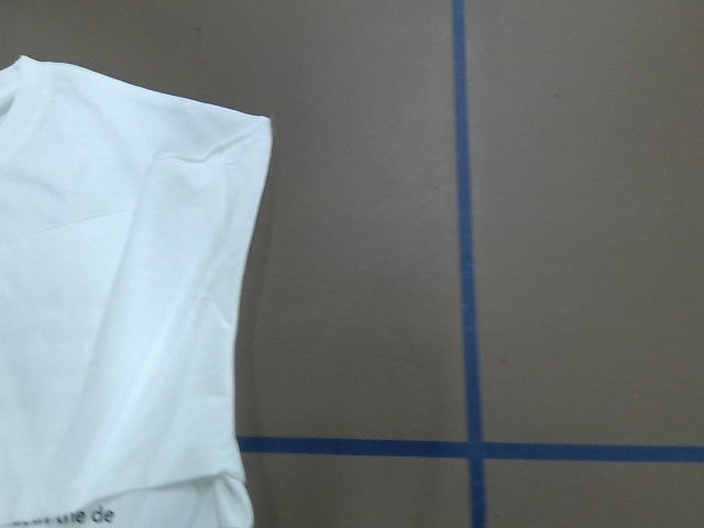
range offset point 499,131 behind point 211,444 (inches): 2.6
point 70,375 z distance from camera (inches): 13.5
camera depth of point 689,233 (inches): 14.5
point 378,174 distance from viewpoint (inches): 15.0
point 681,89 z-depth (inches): 15.7
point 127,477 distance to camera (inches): 12.8
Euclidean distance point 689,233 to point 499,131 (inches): 6.1
